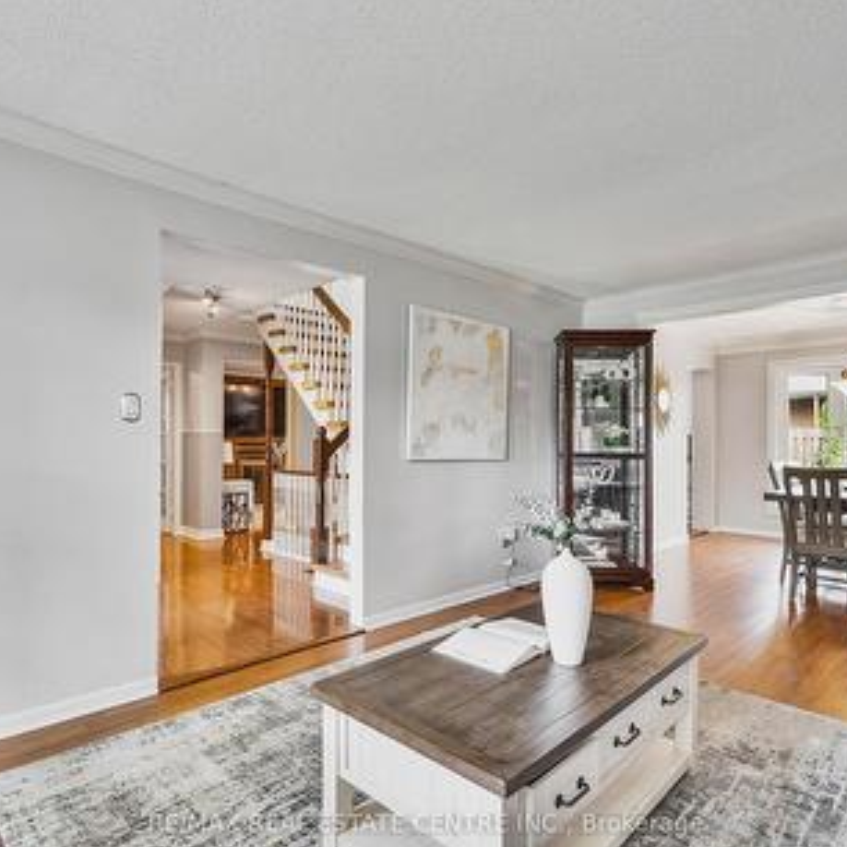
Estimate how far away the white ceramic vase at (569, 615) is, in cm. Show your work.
Edges: (566, 548), (566, 666)
Physical size ≈ 37.0 cm
Size in the image = 666 - 548 = 118 px
Focal length ≈ 610 px
Depth = focal length * physical size / size in the image = 610 * 37.0 / 118 = 191.3 cm
